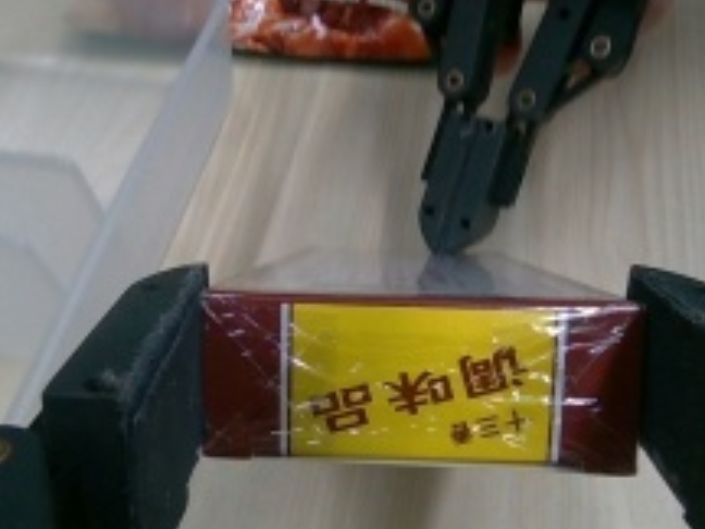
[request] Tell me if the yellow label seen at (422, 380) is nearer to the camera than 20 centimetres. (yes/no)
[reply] Yes.
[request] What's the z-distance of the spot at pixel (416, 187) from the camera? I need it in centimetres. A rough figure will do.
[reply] 25 centimetres.
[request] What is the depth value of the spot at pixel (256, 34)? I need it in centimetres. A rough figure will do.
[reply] 29 centimetres.
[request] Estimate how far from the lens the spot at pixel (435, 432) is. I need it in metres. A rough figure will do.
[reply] 0.09 metres.
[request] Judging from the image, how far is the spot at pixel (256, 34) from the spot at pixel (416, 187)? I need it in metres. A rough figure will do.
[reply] 0.10 metres.
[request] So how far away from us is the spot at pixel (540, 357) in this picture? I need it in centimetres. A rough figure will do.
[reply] 9 centimetres.
